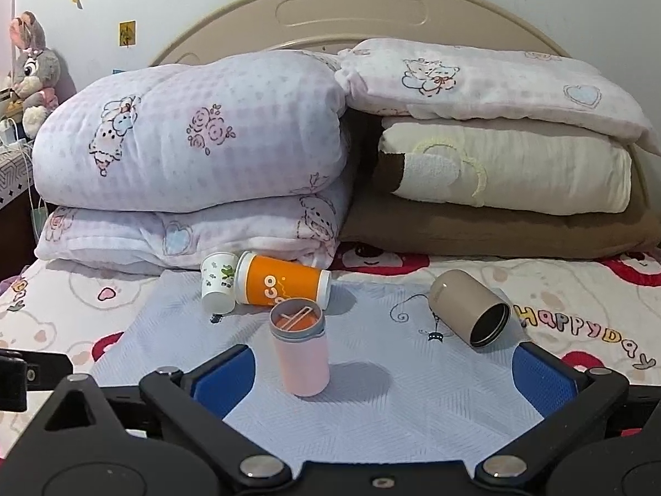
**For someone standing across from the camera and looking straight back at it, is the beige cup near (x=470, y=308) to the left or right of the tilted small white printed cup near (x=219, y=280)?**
Left.

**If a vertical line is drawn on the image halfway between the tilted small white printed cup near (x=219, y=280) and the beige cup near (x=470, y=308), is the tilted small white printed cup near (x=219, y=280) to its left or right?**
Left.

